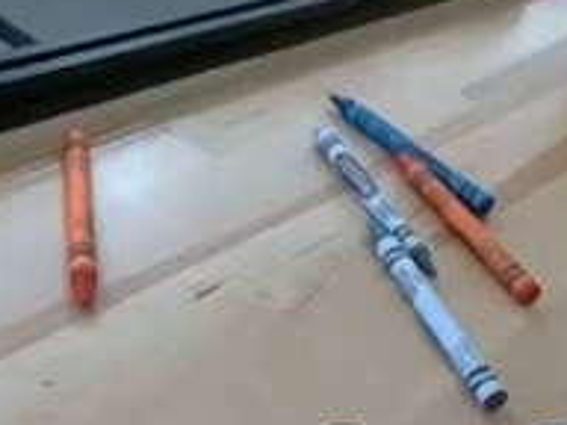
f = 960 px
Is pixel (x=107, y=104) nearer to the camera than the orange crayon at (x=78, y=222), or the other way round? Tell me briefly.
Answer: The orange crayon at (x=78, y=222) is closer.
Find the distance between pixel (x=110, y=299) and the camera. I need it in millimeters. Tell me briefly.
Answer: 293 millimeters, roughly.
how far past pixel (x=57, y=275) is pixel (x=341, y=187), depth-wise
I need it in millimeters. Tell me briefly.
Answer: About 72 millimeters.
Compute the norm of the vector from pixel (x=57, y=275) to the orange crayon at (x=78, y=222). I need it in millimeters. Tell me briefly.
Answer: About 22 millimeters apart.
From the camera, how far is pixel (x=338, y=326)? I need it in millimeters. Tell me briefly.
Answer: About 302 millimeters from the camera.
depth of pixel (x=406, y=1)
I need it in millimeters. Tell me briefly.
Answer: Around 531 millimeters.
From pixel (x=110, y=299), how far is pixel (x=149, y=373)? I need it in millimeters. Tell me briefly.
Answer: Looks like 33 millimeters.
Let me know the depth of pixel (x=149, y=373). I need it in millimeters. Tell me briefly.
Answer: About 270 millimeters from the camera.
